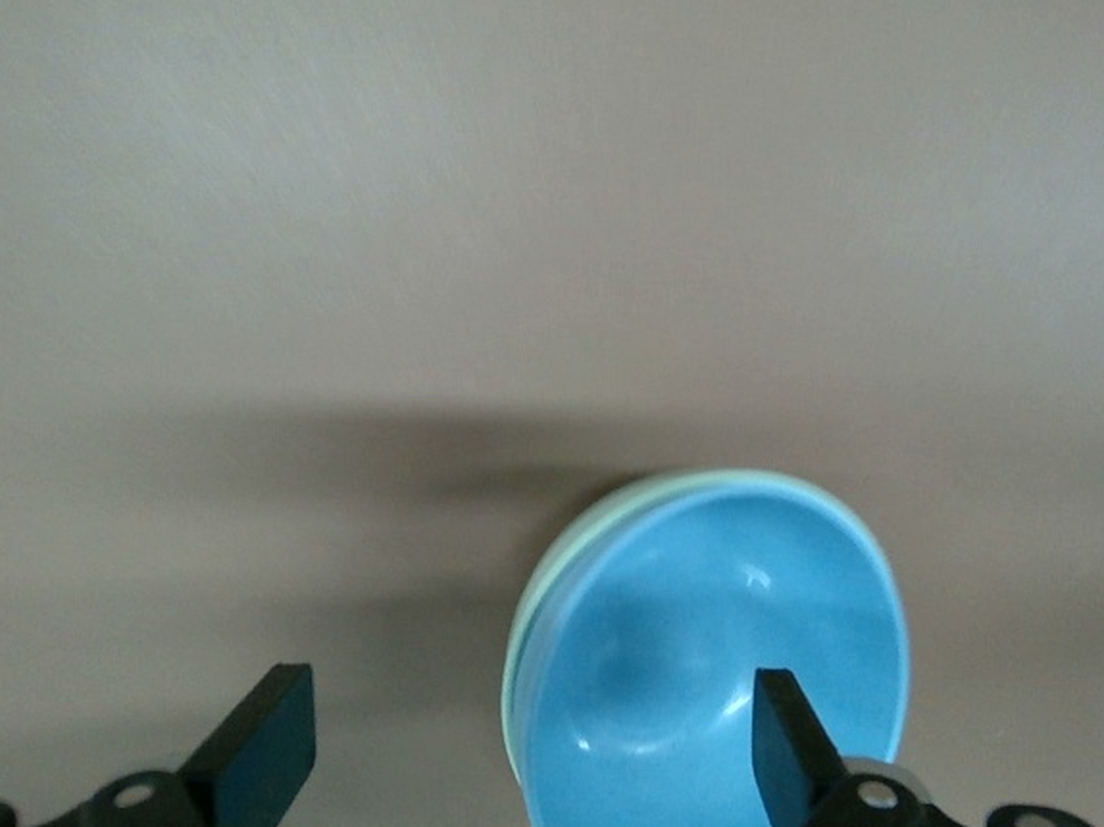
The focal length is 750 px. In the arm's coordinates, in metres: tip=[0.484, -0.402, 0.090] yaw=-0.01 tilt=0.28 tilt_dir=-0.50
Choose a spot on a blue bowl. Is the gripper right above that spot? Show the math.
Blue bowl: pixel (699, 577)
Spot straight below the gripper: (483, 528)
Error right in the image: about 0.070 m
Error up in the image: about -0.017 m
Image right, in the arm's axes = (cos(yaw), sin(yaw)) = (cos(-0.01), sin(-0.01)) = (1.000, -0.010)
Image up, in the arm's axes = (-sin(yaw), cos(yaw)) = (0.010, 1.000)
Move = error right * image right + error up * image up = 0.070 * (1.000, -0.010) + (-0.017) * (0.010, 1.000) = (0.070, -0.018) m
New position = tip + move = (0.484, -0.402) + (0.070, -0.018) = (0.554, -0.420) m
Distance to move = sqrt(0.070^2 + (-0.018)^2) = 0.072 m
Lined up (within 0.02 m)? 0.072 >= 0.02, so no
